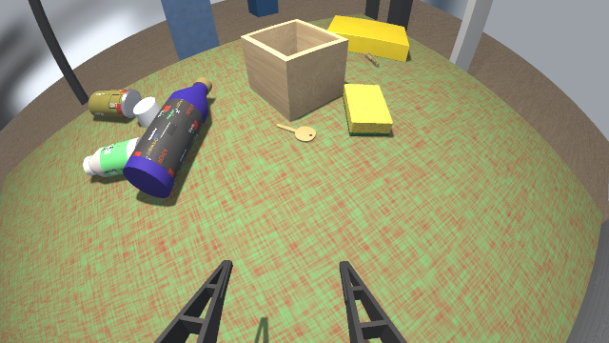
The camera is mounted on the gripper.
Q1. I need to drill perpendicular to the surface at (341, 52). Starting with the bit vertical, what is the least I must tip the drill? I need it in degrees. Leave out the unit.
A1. 90

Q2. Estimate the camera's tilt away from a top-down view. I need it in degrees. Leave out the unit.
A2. 35

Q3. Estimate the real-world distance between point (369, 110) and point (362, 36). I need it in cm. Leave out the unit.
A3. 23.1

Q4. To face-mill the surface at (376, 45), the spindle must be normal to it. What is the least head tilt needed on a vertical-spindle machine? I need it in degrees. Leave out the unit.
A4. 90

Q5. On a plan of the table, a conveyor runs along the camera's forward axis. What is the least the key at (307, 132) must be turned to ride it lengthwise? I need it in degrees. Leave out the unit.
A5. 63

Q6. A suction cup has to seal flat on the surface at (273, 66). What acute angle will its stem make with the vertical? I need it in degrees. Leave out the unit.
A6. 90

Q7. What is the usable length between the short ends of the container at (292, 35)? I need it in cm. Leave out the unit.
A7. 9.9

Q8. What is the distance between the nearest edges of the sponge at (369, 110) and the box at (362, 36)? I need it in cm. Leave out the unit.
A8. 15.9

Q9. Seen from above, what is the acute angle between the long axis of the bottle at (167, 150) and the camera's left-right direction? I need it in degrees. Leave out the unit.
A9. 83

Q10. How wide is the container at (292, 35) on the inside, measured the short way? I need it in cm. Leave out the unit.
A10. 8.9

